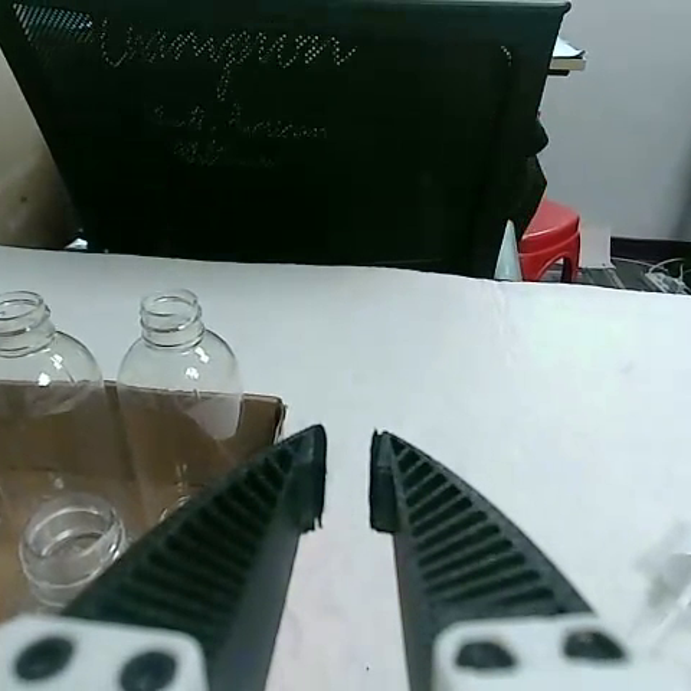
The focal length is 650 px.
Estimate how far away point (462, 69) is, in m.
0.508
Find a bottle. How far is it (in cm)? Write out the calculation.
Pixel: (180, 385)
Opposite edges: (123, 414), (243, 389)
Apparent size = √((243 - 123)² + (414 - 389)²) = 123 px
Real size ≈ 4.1 cm
Depth = focal length · real size / apparent size = 650 · 4.1 / 123 = 21.7 cm
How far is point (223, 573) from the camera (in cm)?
9.2
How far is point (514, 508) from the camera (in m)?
0.298
